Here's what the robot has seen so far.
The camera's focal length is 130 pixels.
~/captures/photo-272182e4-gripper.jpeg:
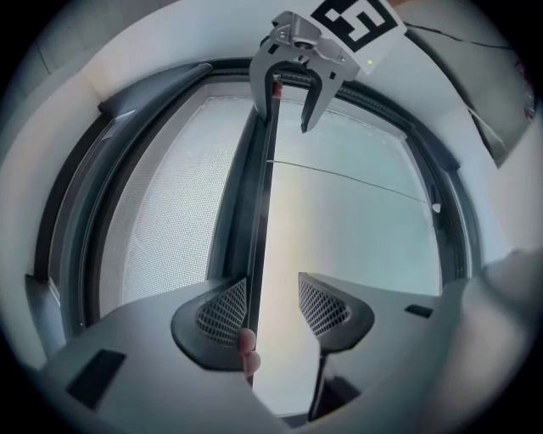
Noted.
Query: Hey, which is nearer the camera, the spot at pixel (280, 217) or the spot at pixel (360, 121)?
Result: the spot at pixel (280, 217)
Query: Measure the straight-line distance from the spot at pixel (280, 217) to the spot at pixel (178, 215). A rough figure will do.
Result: about 16 centimetres
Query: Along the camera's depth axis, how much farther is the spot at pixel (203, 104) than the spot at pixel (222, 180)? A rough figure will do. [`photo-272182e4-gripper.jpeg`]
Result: about 8 centimetres
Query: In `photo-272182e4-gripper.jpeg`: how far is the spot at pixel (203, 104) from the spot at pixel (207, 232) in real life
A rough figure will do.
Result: about 38 centimetres
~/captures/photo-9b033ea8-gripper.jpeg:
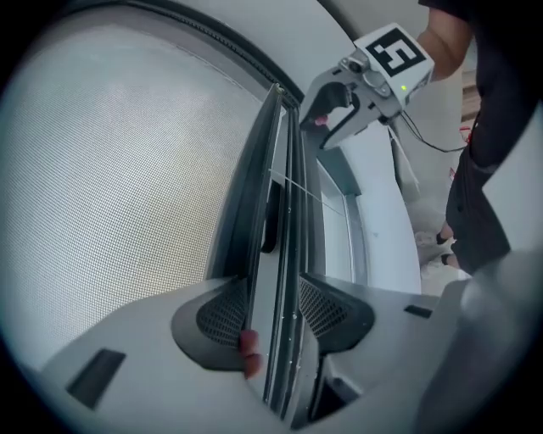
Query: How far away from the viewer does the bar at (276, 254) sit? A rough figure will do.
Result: about 16 centimetres
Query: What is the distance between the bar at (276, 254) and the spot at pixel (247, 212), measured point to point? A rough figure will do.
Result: about 7 centimetres
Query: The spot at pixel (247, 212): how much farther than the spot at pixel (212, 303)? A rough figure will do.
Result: about 7 centimetres
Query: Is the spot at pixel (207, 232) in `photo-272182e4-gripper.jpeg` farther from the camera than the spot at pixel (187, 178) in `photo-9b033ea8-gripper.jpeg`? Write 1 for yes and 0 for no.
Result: 1
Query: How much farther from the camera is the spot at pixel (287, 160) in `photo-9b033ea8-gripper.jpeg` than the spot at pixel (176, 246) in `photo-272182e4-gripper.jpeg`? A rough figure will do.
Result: 7 centimetres
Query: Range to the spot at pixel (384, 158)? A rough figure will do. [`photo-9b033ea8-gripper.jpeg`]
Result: about 54 centimetres
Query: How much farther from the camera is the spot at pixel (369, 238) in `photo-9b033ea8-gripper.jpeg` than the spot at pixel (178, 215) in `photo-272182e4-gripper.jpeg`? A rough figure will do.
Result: 49 centimetres
